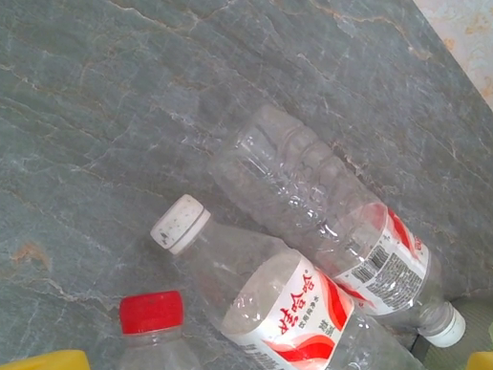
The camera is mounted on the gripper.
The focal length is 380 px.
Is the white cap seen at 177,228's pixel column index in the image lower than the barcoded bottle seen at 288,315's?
yes

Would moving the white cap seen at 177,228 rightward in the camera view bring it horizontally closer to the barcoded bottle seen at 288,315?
yes

